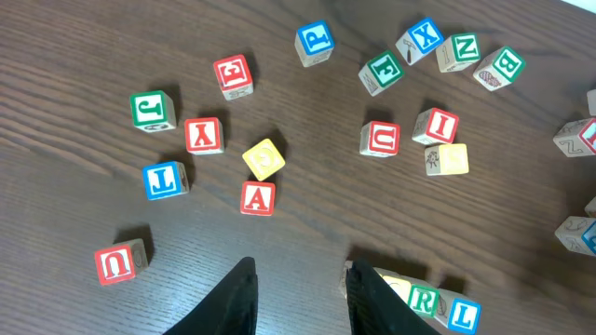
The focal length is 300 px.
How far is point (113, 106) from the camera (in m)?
0.301
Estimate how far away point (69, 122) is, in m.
0.296
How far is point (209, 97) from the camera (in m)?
0.312
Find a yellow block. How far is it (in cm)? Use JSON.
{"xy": [264, 159], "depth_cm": 28.3}
